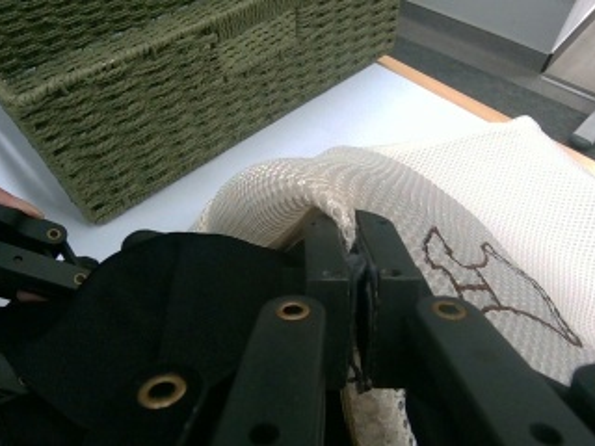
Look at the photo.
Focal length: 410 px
From this vantage point, how far off is the black cloth at pixel (170, 287)? I need it in millimetres. Just the number.
Answer:
135
quick q: the bag at pixel (478, 197) under 540 mm from the cam? Write 1 for yes and 0 for no.
Answer:
1
Depth to the spot at (207, 155), please. I need it in millimetres. Just the number.
Answer:
367
Depth of the spot at (84, 341) from the viewer? I need it in millimetres. Just the number.
Answer:
141
How much more distant from the viewpoint is the spot at (538, 151) than the spot at (242, 257)? I need it in millimetres. Just the number.
Answer:
211
